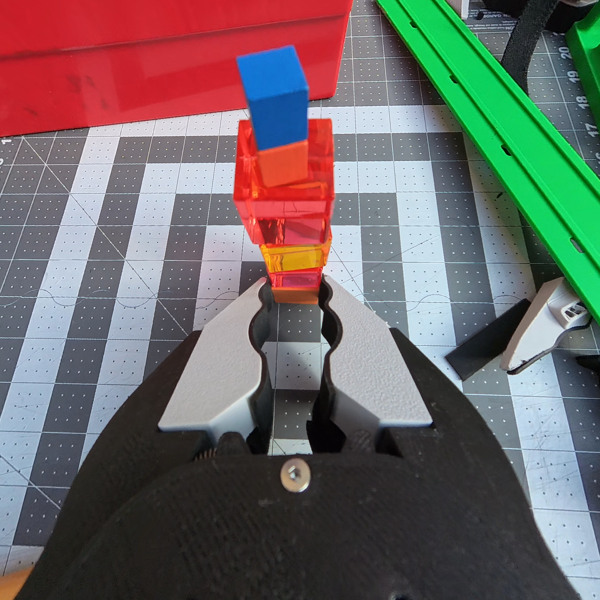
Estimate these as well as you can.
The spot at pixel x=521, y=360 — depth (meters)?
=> 0.122 meters from the camera.
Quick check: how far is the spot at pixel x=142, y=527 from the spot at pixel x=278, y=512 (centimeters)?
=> I get 2.3 centimeters.
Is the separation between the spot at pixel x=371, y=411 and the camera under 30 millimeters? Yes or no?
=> No.
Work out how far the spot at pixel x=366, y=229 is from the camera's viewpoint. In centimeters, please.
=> 16.5 centimeters.
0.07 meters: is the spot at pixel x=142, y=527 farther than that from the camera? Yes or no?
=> No.
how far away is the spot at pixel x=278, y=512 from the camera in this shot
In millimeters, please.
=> 45 millimeters from the camera.
